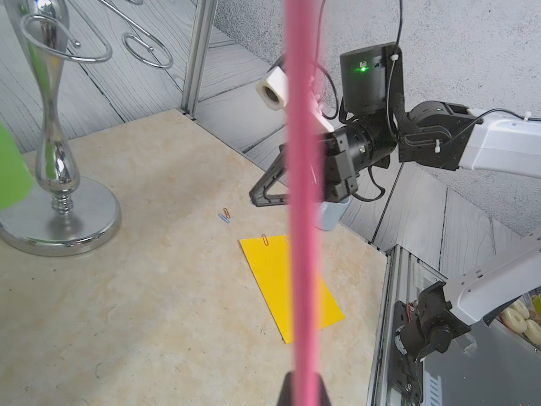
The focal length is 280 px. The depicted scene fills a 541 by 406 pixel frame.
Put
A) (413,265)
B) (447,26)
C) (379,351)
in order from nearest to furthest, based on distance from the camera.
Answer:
(379,351)
(447,26)
(413,265)

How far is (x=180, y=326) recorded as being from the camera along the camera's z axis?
398 millimetres

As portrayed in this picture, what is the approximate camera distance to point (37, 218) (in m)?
0.415

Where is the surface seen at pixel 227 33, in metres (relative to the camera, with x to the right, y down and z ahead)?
(-0.105, -0.401, 0.751)

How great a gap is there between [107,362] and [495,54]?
80.7 centimetres

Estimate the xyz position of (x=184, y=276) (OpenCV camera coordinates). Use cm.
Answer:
(-13.8, 11.4, 45.6)

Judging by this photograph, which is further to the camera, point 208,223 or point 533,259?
point 208,223

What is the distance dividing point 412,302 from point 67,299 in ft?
2.123

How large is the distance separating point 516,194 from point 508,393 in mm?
426

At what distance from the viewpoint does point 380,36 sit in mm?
605

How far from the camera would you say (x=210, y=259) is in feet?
1.635

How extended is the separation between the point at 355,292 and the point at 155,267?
0.400 m

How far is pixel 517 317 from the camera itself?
71.8cm

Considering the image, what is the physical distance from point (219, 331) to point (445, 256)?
0.674 meters

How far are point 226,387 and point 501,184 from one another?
719mm

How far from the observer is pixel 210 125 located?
2.771ft

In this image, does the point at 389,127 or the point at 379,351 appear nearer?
the point at 389,127

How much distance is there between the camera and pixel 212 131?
84.0 cm

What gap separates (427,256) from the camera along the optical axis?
77.2cm

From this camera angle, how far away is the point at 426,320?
1.480 ft

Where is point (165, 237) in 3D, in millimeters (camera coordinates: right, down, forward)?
(-180, 60, 495)

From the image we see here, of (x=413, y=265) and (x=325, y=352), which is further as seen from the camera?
(x=413, y=265)

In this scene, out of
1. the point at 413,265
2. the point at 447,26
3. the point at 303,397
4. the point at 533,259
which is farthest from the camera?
the point at 413,265
